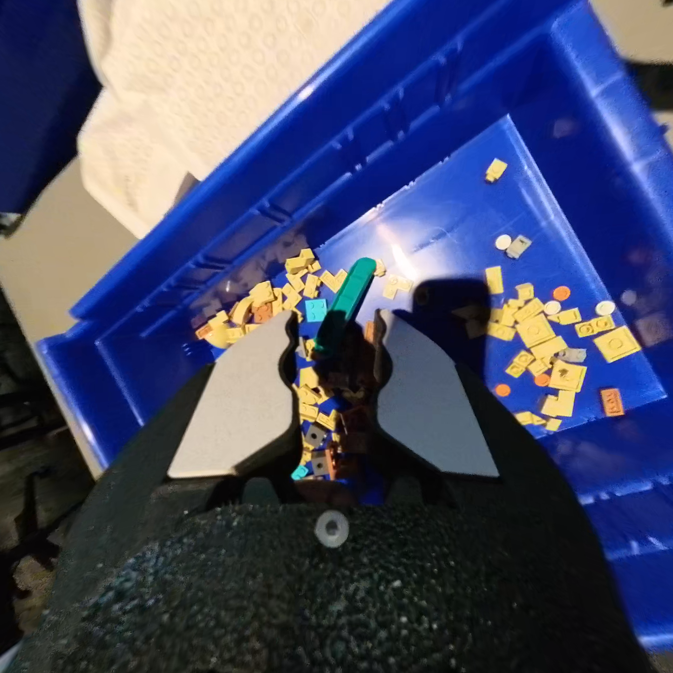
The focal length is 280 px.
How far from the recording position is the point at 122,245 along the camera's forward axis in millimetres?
257

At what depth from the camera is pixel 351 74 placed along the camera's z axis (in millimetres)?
94

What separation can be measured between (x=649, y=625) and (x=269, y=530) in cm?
13.3

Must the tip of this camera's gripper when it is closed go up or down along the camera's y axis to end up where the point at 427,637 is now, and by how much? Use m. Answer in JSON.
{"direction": "down", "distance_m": 0.052}

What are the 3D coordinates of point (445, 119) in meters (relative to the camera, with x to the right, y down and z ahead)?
(0.053, -0.105, 0.137)

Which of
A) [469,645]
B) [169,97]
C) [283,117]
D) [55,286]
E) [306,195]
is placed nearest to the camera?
[469,645]

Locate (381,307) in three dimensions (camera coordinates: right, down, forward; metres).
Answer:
(0.032, -0.020, 0.197)

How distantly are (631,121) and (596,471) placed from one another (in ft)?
0.509

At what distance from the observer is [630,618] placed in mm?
94

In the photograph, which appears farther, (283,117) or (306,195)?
(306,195)

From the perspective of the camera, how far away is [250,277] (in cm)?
19.8

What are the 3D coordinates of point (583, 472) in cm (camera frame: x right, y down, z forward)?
(12.6, 6.9, 14.4)

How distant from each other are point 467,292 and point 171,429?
17.3 cm

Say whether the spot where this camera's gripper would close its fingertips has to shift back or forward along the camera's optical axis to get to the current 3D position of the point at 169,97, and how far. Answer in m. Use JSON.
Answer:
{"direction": "forward", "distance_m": 0.022}

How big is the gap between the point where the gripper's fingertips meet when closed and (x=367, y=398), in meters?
0.089

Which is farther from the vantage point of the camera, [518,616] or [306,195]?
[306,195]

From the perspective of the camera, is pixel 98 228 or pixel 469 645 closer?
pixel 469 645

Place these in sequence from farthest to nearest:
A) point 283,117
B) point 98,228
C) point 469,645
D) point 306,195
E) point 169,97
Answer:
point 98,228 > point 169,97 > point 306,195 > point 283,117 > point 469,645

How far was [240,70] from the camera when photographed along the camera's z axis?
0.150m

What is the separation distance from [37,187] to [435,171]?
367 mm

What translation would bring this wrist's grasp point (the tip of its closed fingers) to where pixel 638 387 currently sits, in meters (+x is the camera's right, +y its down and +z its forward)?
(0.173, 0.040, 0.018)

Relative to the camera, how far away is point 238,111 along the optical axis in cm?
15.8

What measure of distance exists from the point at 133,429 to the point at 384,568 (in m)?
0.182

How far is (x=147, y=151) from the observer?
182 millimetres

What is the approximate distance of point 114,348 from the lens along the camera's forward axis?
0.591 feet

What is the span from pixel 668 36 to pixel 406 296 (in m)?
0.175

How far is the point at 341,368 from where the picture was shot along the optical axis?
208 millimetres
